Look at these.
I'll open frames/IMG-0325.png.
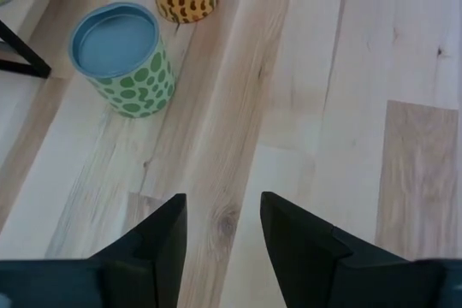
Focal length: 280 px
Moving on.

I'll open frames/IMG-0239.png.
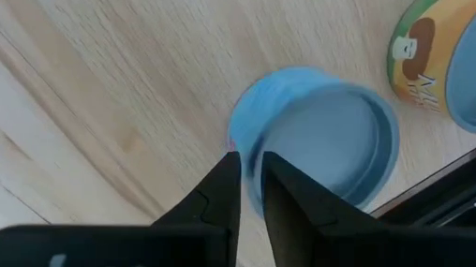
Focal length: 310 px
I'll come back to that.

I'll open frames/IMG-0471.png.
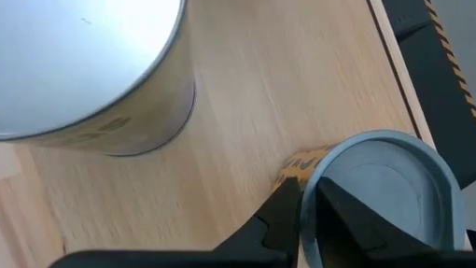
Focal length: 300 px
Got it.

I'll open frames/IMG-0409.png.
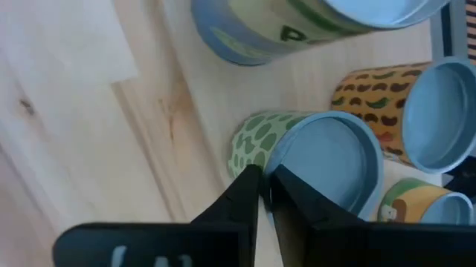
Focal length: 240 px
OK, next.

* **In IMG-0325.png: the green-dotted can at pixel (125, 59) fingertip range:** 0.130 metres
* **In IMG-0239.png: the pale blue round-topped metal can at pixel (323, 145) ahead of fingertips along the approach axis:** 0.021 metres
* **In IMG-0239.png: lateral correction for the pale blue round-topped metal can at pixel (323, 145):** right
